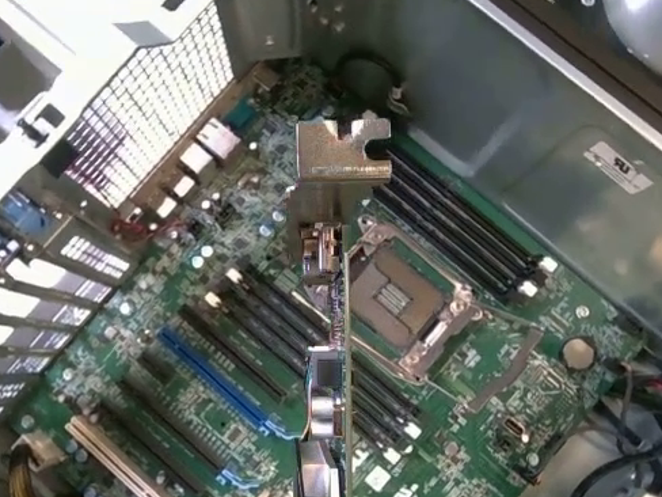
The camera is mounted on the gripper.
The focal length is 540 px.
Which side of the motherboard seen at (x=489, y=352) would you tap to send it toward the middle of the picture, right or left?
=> right
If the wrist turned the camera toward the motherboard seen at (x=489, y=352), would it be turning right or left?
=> right
